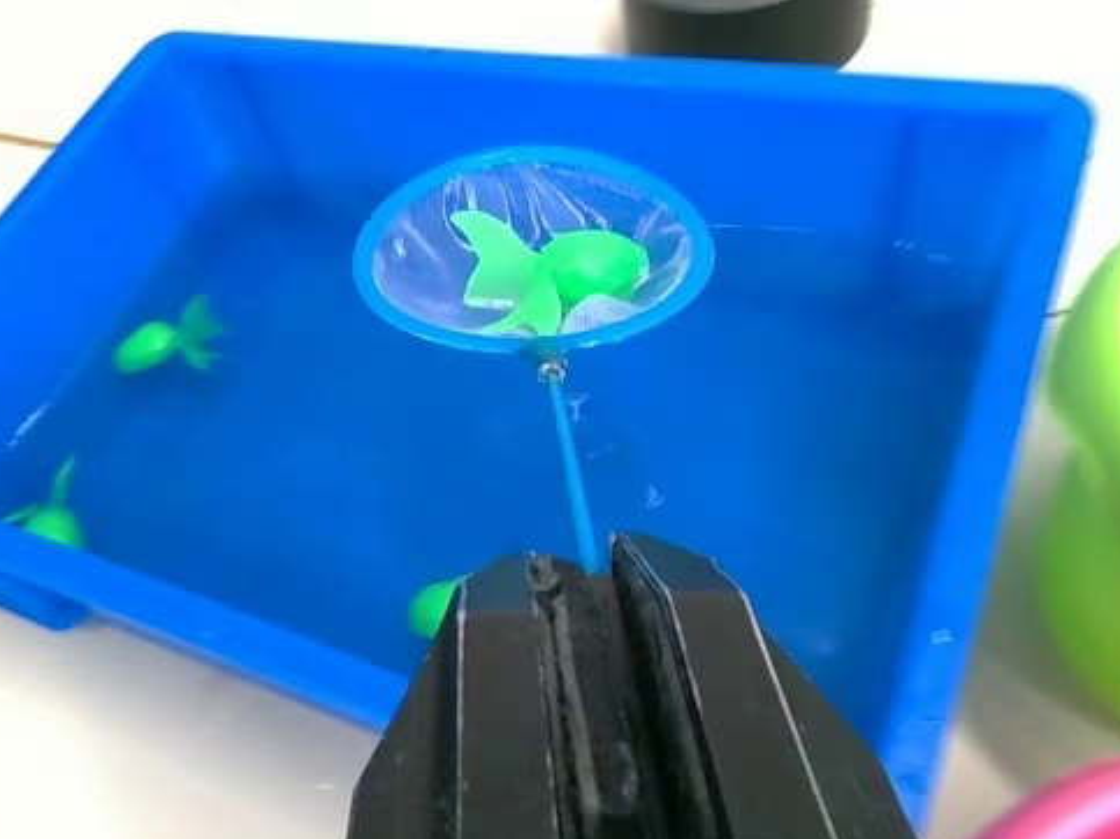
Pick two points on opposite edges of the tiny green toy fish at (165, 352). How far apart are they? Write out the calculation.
Real size ≈ 3.7 cm
Edges: (125, 373), (220, 324)
Apparent size = √((220 - 125)² + (373 - 324)²) = 107 px
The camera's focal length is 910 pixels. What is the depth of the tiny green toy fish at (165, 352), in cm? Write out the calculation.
Depth = focal length × real size / apparent size = 910 × 3.7 / 107 = 31.5 cm
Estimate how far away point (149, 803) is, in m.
0.25
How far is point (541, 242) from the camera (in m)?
0.20
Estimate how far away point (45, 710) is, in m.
0.27
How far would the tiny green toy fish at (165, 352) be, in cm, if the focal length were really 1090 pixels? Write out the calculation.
Depth = focal length × real size / apparent size = 1090 × 3.7 / 107 = 37.7 cm
